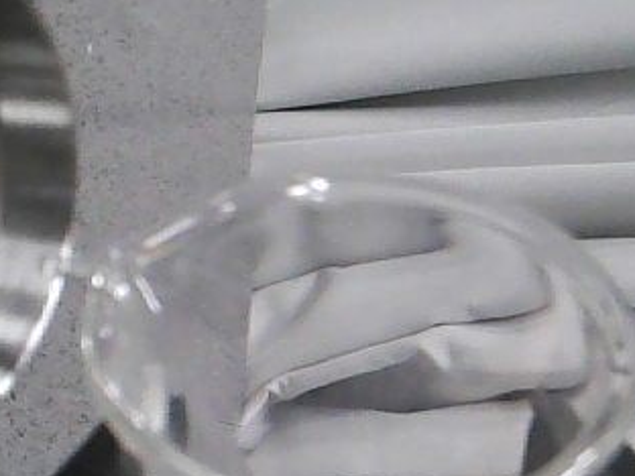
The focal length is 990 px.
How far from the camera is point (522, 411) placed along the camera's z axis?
0.114 m

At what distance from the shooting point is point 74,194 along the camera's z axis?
0.118 metres

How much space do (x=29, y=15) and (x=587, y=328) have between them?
6.19 inches

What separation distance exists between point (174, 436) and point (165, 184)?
17.83 inches

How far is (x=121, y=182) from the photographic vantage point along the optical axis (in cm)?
49.4

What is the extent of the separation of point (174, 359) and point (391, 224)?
0.035 m

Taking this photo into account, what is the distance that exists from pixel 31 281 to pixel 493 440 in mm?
55

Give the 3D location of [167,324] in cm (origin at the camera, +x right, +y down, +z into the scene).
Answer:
(-1.4, 0.8, 9.3)

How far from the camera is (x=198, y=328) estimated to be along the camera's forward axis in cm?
9.9

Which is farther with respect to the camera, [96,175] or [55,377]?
[96,175]

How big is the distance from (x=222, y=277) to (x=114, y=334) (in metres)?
0.018

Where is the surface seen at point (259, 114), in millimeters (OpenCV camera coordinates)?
(-39, -82, 666)

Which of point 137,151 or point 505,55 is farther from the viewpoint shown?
point 505,55

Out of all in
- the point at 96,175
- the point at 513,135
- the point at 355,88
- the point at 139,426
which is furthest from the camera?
the point at 355,88

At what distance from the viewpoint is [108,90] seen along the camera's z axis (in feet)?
1.587

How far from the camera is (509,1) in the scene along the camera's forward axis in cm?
61.8

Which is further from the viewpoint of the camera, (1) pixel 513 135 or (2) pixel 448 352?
(1) pixel 513 135

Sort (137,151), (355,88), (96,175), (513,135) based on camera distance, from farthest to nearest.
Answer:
(355,88) → (513,135) → (137,151) → (96,175)

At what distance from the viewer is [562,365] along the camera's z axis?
0.127 meters

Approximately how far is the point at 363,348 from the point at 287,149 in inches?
20.90

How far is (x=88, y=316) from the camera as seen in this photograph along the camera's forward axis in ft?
0.321

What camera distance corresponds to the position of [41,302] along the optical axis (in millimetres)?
115

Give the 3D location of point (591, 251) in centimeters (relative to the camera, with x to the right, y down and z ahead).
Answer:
(15.4, 0.7, 55.5)
